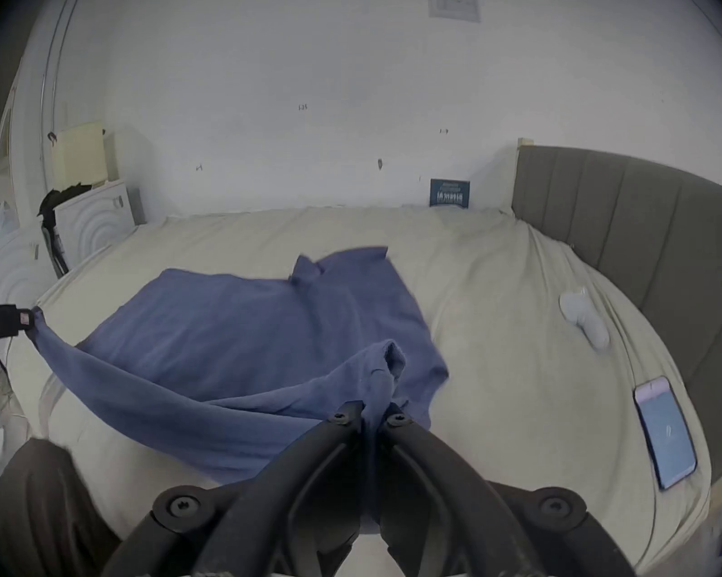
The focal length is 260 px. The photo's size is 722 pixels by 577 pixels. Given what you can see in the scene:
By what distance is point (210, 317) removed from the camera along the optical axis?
15.63 inches

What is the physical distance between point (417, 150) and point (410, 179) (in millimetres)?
136

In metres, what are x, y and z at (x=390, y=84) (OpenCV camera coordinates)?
(0.116, -0.866, 0.862)

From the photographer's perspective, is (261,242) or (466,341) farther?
(261,242)

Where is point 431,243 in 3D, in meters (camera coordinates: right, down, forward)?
(0.172, -0.112, 0.611)

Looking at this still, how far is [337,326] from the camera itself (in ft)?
1.153

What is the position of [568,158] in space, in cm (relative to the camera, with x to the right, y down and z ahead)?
(56.1, -36.1, 48.9)

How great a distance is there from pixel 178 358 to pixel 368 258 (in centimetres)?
38.3

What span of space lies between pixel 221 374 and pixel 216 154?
1283 mm

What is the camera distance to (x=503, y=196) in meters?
1.023

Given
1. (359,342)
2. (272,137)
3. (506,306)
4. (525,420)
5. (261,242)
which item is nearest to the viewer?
(525,420)

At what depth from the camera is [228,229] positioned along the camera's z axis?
0.848 metres

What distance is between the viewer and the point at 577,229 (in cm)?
48.1

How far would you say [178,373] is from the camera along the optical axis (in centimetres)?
29.1

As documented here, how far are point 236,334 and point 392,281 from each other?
0.274 metres

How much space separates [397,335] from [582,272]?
0.433 meters

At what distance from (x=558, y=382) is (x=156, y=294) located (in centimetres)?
76.2

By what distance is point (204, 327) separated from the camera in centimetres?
37.5

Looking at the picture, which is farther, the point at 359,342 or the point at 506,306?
the point at 506,306

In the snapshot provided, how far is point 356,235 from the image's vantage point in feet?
2.294

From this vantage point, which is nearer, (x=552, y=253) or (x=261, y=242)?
(x=552, y=253)

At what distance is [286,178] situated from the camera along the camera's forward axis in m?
1.135

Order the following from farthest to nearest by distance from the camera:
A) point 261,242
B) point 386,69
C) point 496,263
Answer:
1. point 386,69
2. point 261,242
3. point 496,263
